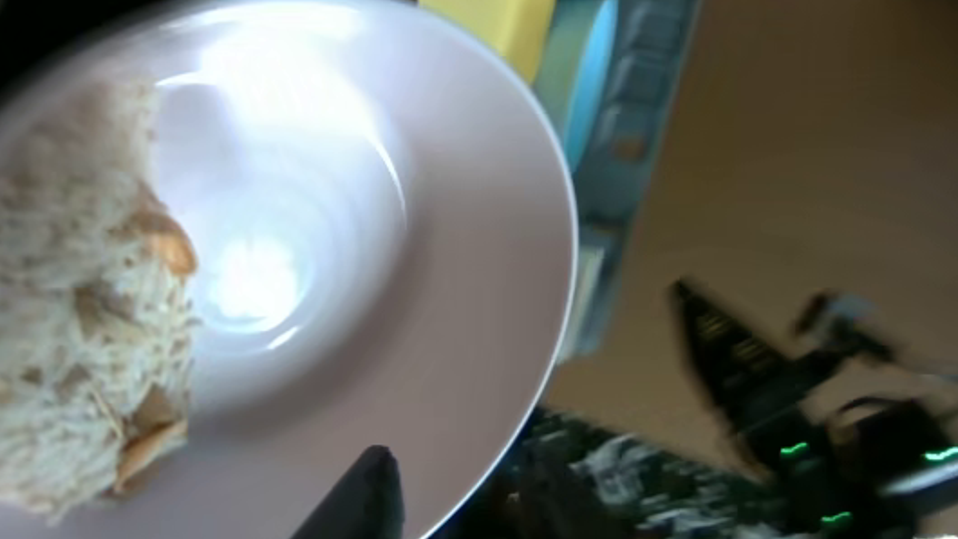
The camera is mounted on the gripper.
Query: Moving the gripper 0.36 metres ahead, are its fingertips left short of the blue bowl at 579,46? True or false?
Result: false
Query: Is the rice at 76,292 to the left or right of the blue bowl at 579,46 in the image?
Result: left
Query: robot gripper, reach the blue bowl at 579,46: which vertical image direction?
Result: up
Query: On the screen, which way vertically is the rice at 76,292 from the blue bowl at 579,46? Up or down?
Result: down
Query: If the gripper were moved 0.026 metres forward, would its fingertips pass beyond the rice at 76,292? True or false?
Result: true
